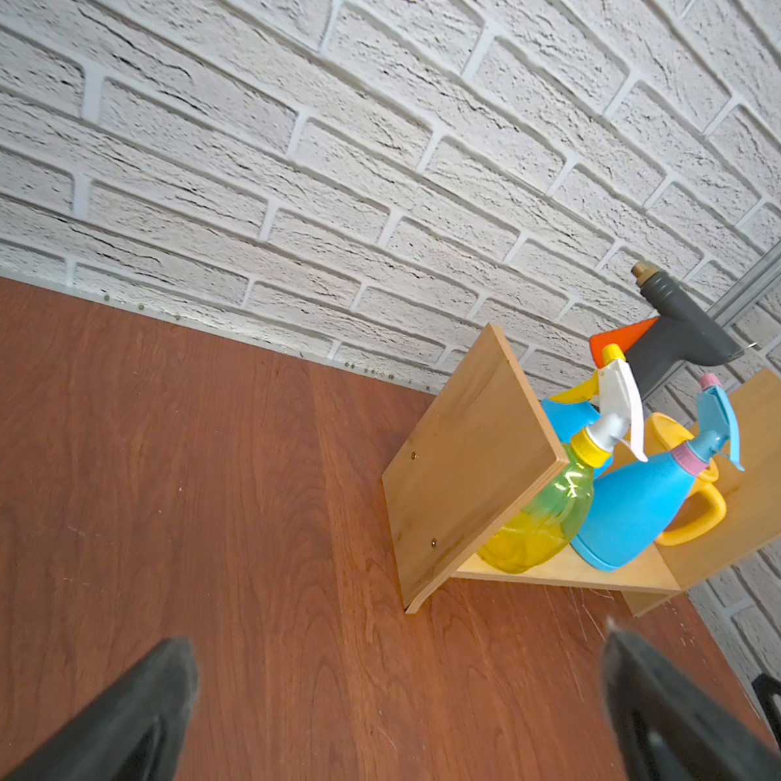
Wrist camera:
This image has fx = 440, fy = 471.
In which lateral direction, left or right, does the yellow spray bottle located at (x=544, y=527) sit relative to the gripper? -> It's right for the yellow spray bottle located at (x=544, y=527).
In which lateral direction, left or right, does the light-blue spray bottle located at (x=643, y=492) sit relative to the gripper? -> It's right for the light-blue spray bottle located at (x=643, y=492).
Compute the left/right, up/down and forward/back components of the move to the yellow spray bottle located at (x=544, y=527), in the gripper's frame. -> In gripper coordinates, the offset from the fingertips to the yellow spray bottle located at (x=544, y=527) is 120 mm right, 167 mm down and 223 mm forward.
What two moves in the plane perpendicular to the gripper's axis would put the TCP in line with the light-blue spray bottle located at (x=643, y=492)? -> Aligning the claw with the light-blue spray bottle located at (x=643, y=492) in gripper coordinates takes 237 mm right and 179 mm down.
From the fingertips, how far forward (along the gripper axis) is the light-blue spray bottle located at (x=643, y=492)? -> Estimated 284 mm.
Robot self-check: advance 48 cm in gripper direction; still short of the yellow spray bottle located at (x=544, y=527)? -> nope
